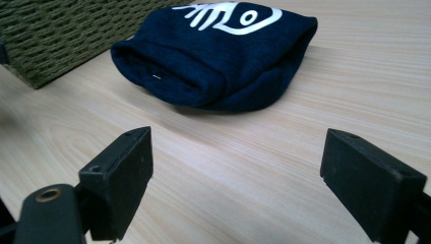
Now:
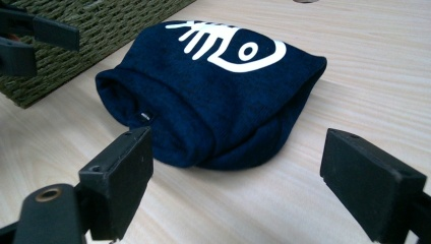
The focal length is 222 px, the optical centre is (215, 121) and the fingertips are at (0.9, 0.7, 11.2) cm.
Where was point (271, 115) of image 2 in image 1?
[273, 62]
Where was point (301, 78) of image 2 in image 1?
[297, 31]
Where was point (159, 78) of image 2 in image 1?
[169, 45]
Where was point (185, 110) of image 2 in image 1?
[196, 63]
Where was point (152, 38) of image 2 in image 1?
[161, 16]
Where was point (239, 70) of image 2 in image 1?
[242, 33]
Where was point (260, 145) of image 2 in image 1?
[265, 86]
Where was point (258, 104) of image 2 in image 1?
[261, 53]
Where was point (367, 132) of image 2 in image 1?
[358, 77]
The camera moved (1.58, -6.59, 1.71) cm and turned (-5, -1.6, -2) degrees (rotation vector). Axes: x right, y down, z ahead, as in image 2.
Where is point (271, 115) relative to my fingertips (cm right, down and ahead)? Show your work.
Same point in image 1: (273, 62)
Lens distortion: small
Corrected for the turn = (273, 62) rotated by (5, 1.6, 2) degrees = (284, 42)
Shift in y = 42 − 115 = -73 px
Pixels from centre = 42 − 121 = -79 px
Depth = (focal length × move down − pixels from centre × move ahead) / shift = (222 × (-6.59) − (-79) × 1.71) / (-73) = (-1462.98 − (-135.09)) / (-73) = -1327.89 / (-73) = 18.2 cm
Right of the camera = (x − centre x) × depth / focal length = (271 − 215) × 18.2 / 222 = 4.6 cm
Down from the camera = (y − centre y) × depth / focal length = (115 − 121) × 18.2 / 222 = -0.5 cm
Offset = (right, down, depth) − fingertips = (4.6, -0.5, 18.2) − (0.9, 0.7, 11.2) = (3.7, -1.2, 7.0) cm
Between the fingers? no
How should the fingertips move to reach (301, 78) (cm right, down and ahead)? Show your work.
Same point in image 1: (297, 31)
Lens distortion: small
Corrected for the turn = (297, 31) rotated by (5, 1.6, 2) degrees = (311, 10)
Shift in y = 10 − 78 = -68 px
Pixels from centre = 10 − 121 = -111 px
Depth = (focal length × move down − pixels from centre × move ahead) / shift = (222 × (-6.59) − (-111) × 1.71) / (-68) = (-1462.98 − (-189.81)) / (-68) = -1273.17 / (-68) = 18.7 cm
Right of the camera = (x − centre x) × depth / focal length = (301 − 215) × 18.7 / 222 = 7.2 cm
Down from the camera = (y − centre y) × depth / focal length = (78 − 121) × 18.7 / 222 = -3.6 cm
Offset = (right, down, depth) − fingertips = (7.2, -3.6, 18.7) − (0.9, 0.7, 11.2) = (6.3, -4.3, 7.5) cm
Between the fingers? no
